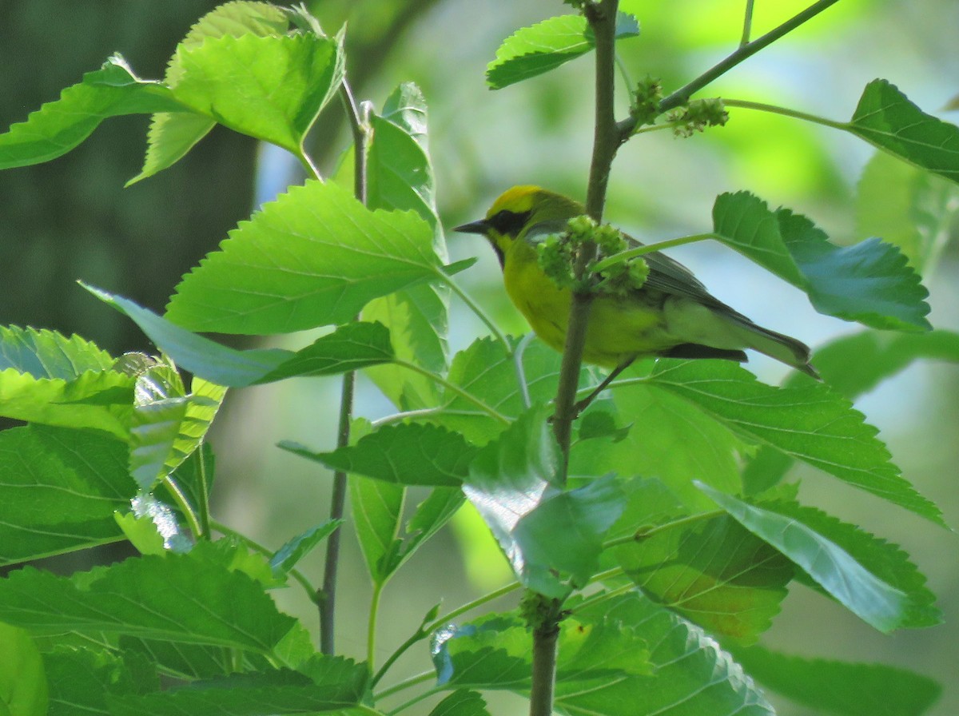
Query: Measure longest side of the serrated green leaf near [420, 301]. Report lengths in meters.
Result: 0.090
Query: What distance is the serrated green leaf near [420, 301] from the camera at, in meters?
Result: 0.444
